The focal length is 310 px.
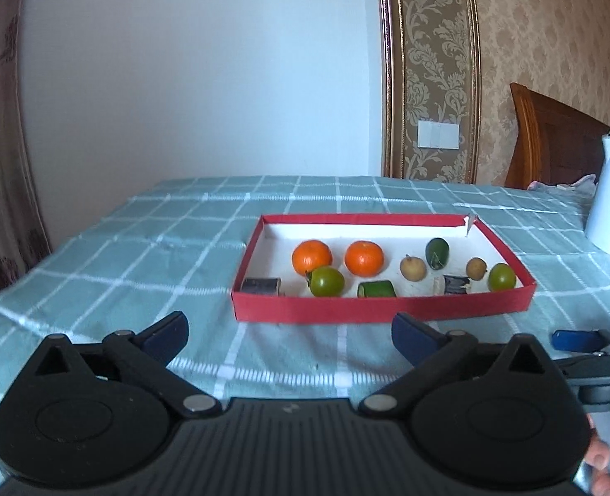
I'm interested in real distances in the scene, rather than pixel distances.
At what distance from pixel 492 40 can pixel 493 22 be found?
3.43 inches

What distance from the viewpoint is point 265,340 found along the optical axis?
25.5cm

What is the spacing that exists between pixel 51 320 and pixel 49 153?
86.4 centimetres

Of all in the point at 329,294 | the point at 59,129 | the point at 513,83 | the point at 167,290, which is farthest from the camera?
the point at 513,83

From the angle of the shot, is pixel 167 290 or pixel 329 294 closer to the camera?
pixel 329 294

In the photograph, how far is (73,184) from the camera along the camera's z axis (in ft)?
2.666

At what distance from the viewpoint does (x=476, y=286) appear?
1.026 ft

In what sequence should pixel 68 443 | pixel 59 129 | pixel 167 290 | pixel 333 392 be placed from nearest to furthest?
pixel 68 443 → pixel 333 392 → pixel 167 290 → pixel 59 129

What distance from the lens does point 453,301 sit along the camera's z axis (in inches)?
9.92

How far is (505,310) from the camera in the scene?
0.860ft

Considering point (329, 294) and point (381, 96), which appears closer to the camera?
point (329, 294)

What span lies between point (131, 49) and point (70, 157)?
410 mm

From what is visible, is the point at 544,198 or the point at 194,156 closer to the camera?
the point at 544,198

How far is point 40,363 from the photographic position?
60mm

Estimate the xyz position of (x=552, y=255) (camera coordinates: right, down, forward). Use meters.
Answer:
(0.391, 0.016, 0.369)

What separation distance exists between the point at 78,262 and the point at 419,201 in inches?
23.83

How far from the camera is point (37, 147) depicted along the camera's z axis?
2.337 feet

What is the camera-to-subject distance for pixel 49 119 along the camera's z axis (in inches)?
27.14

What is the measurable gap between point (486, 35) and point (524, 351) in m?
1.277

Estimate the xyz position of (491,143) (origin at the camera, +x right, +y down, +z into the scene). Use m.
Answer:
(0.746, -0.406, 1.009)

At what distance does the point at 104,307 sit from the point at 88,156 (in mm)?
792

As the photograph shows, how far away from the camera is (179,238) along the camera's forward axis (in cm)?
43.2

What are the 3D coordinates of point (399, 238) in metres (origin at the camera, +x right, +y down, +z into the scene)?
(0.132, -0.013, 0.420)
